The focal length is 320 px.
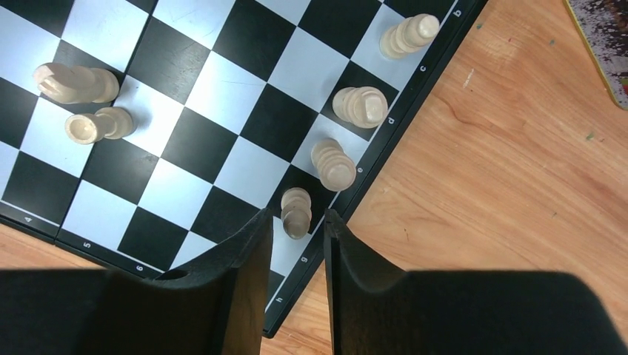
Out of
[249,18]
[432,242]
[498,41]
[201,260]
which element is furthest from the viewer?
[432,242]

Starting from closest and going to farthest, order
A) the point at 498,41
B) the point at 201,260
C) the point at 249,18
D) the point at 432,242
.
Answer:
the point at 201,260
the point at 249,18
the point at 498,41
the point at 432,242

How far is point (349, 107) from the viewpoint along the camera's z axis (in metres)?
0.127

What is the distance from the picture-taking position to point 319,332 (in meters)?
0.224

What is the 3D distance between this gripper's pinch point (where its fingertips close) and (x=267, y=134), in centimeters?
5.0

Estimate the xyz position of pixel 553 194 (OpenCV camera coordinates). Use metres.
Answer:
(0.161, 0.013, 0.209)

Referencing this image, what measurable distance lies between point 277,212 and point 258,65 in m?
0.081

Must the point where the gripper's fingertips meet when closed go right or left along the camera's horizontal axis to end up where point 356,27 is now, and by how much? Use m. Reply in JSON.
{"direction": "right", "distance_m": 0.029}

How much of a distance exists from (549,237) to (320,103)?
0.605ft

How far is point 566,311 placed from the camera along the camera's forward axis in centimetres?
3.1

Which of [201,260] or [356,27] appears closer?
[201,260]

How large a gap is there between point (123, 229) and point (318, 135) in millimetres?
123

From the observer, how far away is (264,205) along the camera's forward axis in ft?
0.594

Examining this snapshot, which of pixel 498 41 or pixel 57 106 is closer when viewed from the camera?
pixel 57 106

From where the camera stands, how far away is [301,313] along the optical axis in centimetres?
21.9

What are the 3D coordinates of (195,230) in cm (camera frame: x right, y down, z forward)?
(-6.6, 3.2, 18.3)

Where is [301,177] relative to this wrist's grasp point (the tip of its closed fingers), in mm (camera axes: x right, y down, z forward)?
(1, -19, 29)

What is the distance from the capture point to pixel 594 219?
216mm

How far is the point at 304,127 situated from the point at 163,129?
7.4 cm

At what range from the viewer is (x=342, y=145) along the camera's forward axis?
0.575 feet

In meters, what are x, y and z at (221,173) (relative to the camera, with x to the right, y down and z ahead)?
(-0.049, -0.001, 0.175)

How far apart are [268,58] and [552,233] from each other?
0.219m

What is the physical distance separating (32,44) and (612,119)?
32.9 centimetres

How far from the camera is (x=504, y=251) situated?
0.218 meters

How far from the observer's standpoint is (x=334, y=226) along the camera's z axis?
0.385 feet

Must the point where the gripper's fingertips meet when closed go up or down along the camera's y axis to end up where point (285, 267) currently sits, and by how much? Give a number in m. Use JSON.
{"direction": "down", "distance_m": 0.036}
